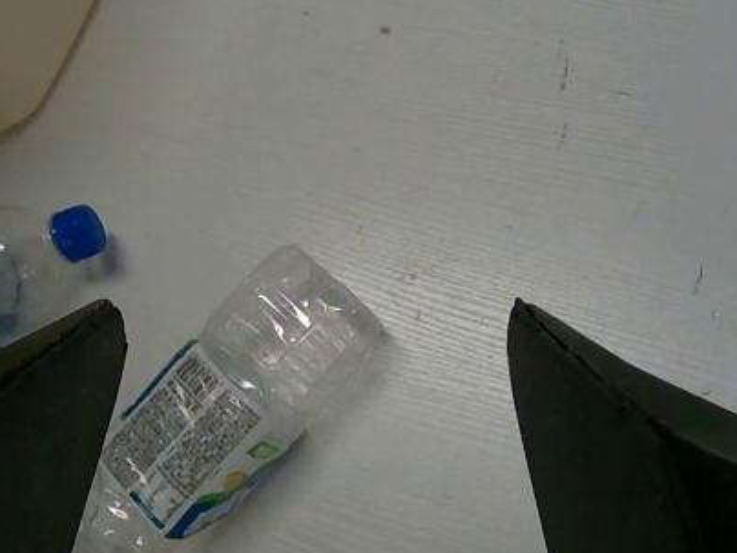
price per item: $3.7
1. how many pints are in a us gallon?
8 pints
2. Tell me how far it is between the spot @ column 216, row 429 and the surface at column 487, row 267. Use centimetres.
16.2 cm.
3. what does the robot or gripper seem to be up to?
it looks like it may be about to pick up a plastic bottle from the white surface.
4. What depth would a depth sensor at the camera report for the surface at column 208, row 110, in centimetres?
44.4 cm.
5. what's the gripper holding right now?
nothing, it's open and empty
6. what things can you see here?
two clear plastic bottles, one with a label and one with a blue cap, plus part of a beige object in the corner, on a whitish surface.
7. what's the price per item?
the price per item is $3.7.
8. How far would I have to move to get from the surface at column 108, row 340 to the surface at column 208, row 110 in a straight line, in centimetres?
33.1 cm.
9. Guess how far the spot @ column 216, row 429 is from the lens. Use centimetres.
32.2 cm.
